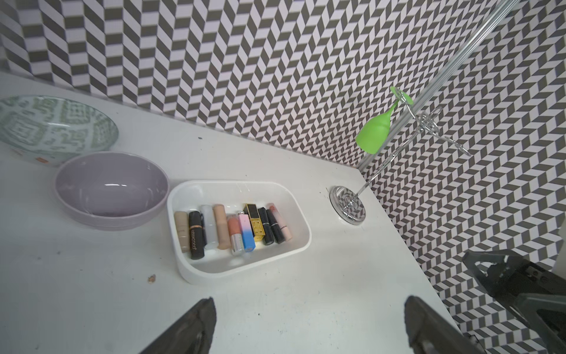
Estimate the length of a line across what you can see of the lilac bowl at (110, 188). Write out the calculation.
True size ≈ 11.5 cm
Edge pixels: (111, 151), (111, 230)
Apparent size = 230 - 151 = 79 px
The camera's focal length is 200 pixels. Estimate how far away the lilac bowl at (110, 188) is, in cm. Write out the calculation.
Depth = focal length · true size / apparent size = 200 · 11.5 / 79 = 29.1 cm
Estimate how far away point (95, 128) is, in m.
0.351
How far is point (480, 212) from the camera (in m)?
0.654
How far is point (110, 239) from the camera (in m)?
0.290
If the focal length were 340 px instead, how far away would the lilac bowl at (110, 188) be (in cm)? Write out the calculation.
Depth = focal length · true size / apparent size = 340 · 11.5 / 79 = 49.5 cm
